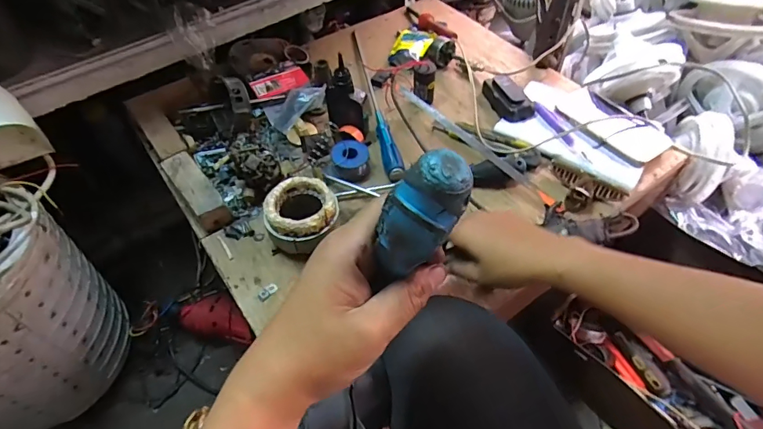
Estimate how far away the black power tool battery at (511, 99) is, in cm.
70.7
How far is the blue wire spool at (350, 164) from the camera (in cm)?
63.8
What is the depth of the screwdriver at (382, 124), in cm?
73.1
